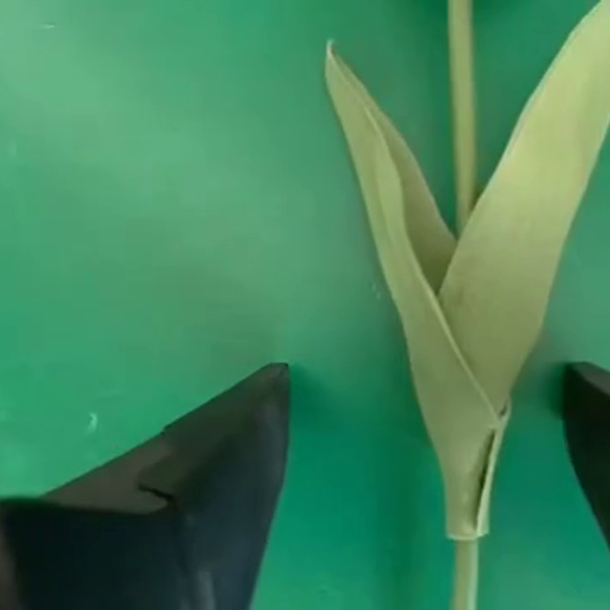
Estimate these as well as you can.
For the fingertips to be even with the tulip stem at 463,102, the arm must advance 16 millimeters.
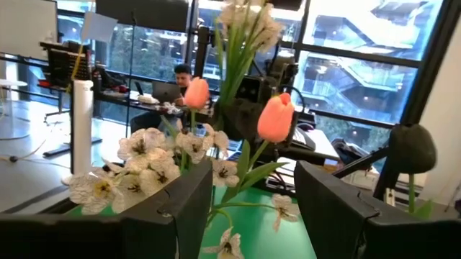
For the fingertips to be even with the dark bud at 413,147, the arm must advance 89 millimeters.
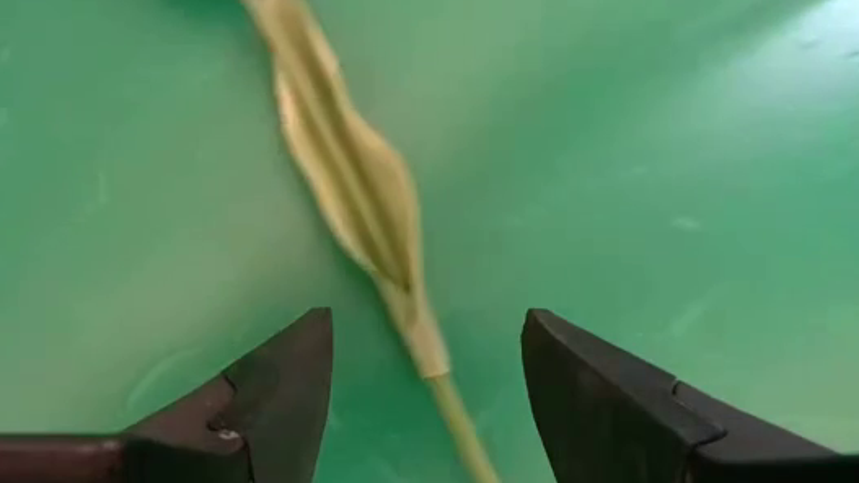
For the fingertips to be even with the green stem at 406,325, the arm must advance 28 millimeters.
